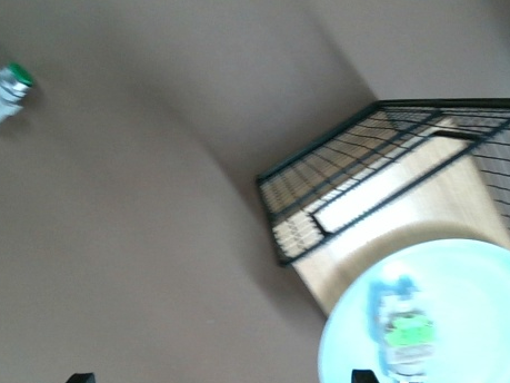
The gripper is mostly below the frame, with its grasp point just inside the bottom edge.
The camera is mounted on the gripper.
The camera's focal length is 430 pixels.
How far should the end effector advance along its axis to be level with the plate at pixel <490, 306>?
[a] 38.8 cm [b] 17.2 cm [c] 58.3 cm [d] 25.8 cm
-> [b]
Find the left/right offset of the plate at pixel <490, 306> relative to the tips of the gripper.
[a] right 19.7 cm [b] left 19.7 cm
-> [a]
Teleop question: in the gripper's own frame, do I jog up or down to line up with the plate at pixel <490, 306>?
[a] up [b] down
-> [b]
